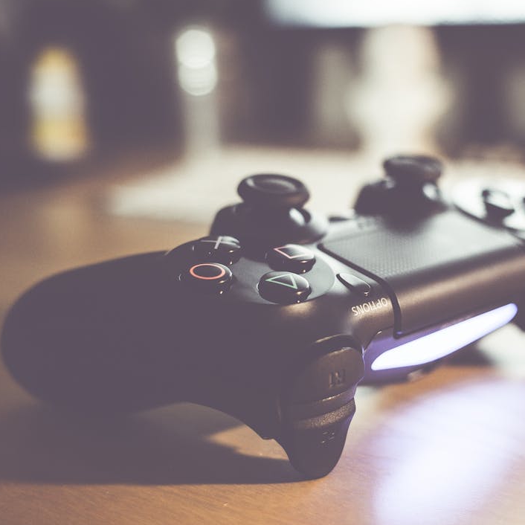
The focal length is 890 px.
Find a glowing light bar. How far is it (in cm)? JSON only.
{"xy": [445, 340], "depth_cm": 23.0}
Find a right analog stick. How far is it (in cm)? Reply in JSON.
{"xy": [413, 169], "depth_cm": 26.5}
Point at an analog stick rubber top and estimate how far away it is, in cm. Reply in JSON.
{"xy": [273, 192], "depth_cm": 23.5}
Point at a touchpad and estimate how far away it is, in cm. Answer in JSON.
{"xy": [436, 264], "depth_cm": 22.6}
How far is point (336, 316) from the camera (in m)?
0.200
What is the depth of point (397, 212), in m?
0.261
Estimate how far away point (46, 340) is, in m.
0.220
